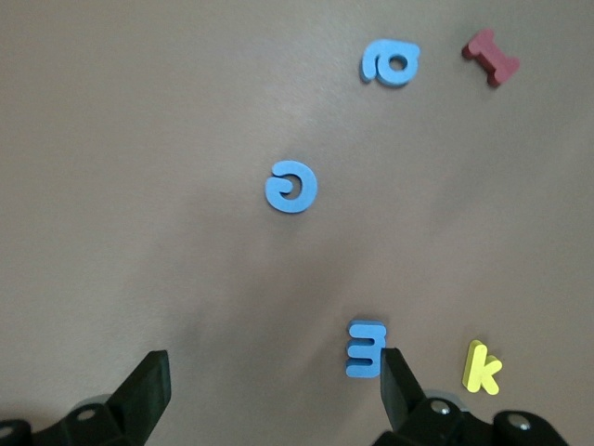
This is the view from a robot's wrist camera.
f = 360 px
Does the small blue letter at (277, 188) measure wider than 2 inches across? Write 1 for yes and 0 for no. 0
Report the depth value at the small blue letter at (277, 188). The camera is 8.6 inches from the small blue letter at (277, 188).
